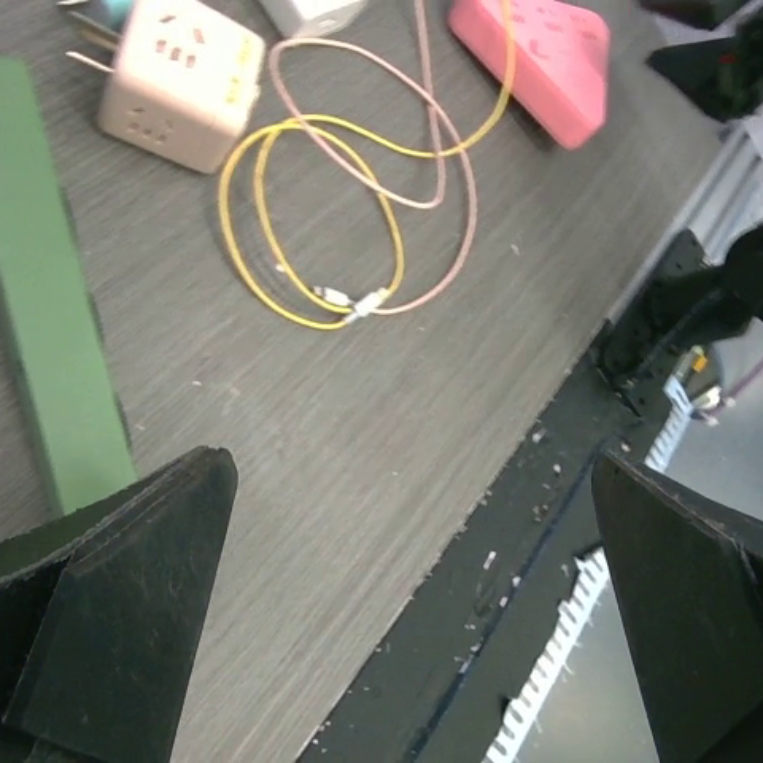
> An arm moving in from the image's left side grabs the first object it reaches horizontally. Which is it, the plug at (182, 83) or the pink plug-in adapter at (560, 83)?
the plug
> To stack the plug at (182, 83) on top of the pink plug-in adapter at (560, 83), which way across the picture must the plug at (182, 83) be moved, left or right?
right
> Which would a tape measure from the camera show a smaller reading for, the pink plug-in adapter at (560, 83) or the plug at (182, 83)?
the plug
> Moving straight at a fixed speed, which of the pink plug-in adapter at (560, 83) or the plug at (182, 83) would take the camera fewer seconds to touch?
the plug
